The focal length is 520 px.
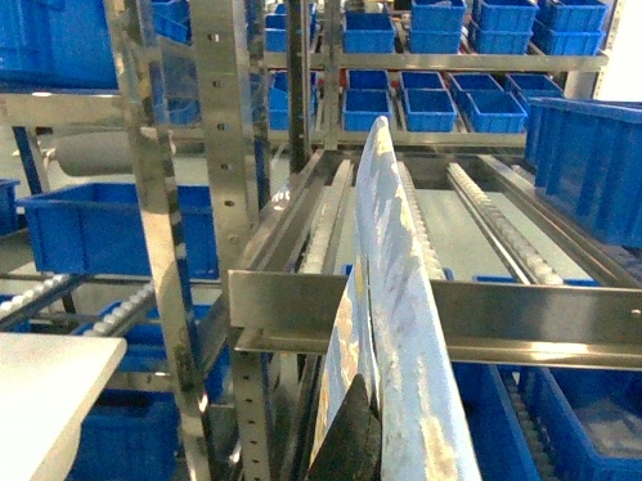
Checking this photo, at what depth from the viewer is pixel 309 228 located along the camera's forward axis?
2.905ft

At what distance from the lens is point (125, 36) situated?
1.779 ft

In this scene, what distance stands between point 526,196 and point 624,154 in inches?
12.42

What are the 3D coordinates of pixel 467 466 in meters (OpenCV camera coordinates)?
(0.019, 0.029, 0.064)

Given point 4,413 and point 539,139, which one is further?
point 539,139

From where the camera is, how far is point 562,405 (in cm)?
96.0

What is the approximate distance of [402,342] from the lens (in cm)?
8.1

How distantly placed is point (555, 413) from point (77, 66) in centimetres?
100.8

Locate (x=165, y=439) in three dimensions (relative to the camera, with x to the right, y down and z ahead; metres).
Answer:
(-0.310, 0.398, 1.015)

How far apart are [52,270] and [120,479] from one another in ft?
1.642

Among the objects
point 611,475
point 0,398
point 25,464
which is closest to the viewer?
point 25,464

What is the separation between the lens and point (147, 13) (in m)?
0.550

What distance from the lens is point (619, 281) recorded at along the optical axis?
64.4cm

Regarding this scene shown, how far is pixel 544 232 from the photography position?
877 mm

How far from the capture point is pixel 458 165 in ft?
4.424

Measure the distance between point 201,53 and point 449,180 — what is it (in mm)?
836

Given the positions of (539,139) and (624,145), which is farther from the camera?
(539,139)

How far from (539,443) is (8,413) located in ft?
3.189

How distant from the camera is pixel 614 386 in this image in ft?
3.919

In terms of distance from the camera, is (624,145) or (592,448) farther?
(592,448)

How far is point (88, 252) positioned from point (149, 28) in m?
0.773

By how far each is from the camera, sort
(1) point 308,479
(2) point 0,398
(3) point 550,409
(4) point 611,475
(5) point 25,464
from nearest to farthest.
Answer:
(1) point 308,479
(5) point 25,464
(2) point 0,398
(4) point 611,475
(3) point 550,409

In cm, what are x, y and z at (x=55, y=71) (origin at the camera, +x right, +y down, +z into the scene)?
(-31.2, -19.9, 62.6)
